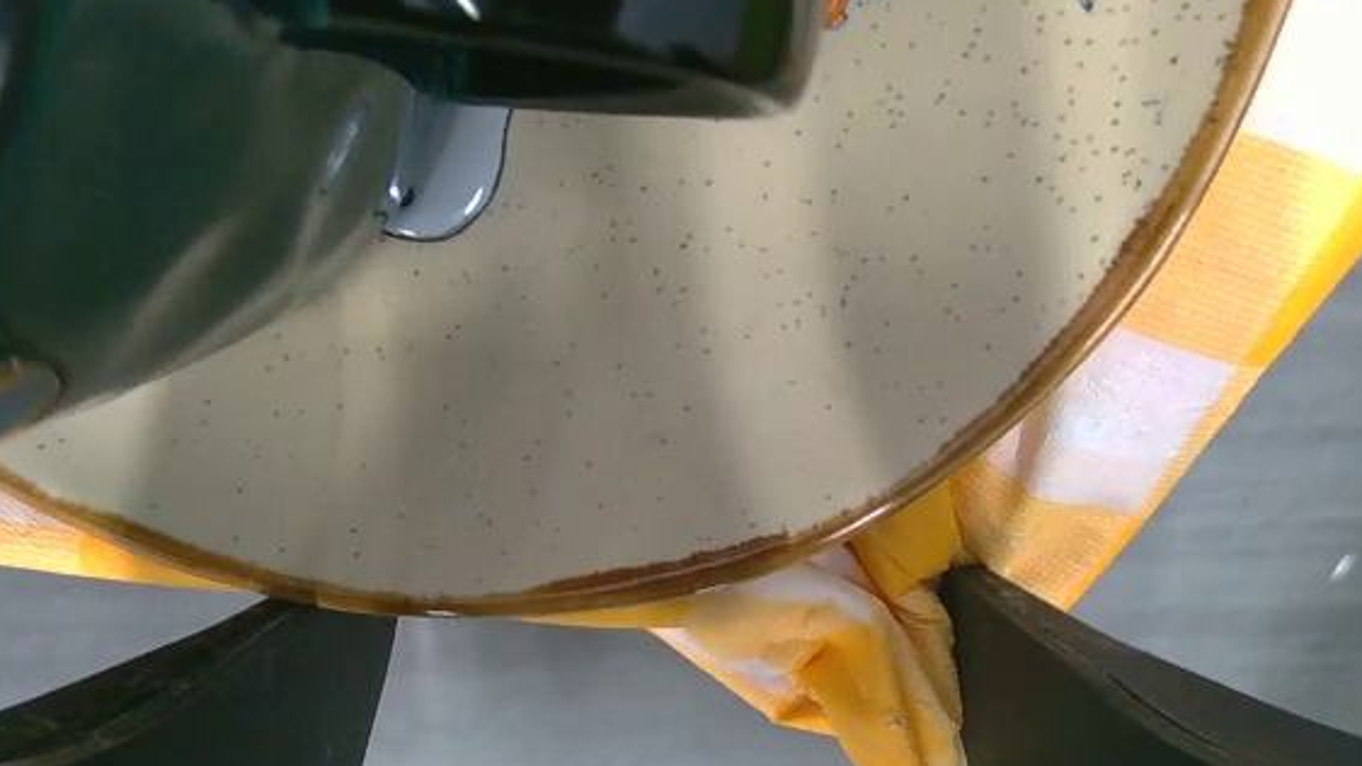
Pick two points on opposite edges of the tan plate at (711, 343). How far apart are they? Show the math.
Physical span ≈ 13.4 cm
Edge pixels: (203, 574), (1283, 12)
Span in pixels = √((1283 - 203)² + (574 - 12)²) = 1217 px
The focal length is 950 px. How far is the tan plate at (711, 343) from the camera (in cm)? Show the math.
Depth = focal length · physical span / span in pixels = 950 · 13.4 / 1217 = 10.5 cm
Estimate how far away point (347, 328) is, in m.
0.111
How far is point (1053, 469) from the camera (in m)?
0.126
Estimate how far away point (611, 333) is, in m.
0.112
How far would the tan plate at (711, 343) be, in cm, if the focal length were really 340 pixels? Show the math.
Depth = focal length · physical span / span in pixels = 340 · 13.4 / 1217 = 3.7 cm
